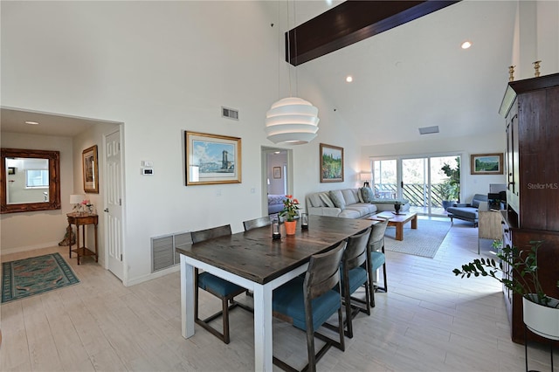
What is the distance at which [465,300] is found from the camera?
8.90 feet

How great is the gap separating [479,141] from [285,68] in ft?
19.4

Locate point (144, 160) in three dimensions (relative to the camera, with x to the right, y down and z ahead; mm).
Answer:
(-1826, -349, 3400)

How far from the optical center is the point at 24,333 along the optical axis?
2283mm

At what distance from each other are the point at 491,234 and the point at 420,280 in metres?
1.94

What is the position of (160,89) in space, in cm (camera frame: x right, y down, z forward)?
(-168, -136, 353)

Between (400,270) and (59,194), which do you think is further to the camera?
(59,194)

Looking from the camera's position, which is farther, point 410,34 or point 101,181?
point 410,34

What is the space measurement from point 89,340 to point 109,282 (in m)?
1.35

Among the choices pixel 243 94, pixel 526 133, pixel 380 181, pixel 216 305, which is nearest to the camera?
pixel 526 133

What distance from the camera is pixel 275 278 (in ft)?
5.17

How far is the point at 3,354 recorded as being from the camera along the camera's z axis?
2.01 meters

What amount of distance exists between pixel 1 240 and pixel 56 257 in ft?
3.82

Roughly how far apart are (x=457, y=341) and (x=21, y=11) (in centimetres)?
505

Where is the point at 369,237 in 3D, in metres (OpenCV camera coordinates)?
(0.90, 0.52, 2.50)

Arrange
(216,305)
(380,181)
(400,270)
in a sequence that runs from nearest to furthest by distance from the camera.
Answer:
(216,305), (400,270), (380,181)

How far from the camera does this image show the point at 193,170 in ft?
12.9

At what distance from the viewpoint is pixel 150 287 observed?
3223 mm

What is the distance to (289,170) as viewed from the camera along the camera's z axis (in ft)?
19.5

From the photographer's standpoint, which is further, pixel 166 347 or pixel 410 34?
pixel 410 34

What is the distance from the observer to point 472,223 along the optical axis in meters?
6.24

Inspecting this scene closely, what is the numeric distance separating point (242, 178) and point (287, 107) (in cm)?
250

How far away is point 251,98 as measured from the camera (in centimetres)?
480
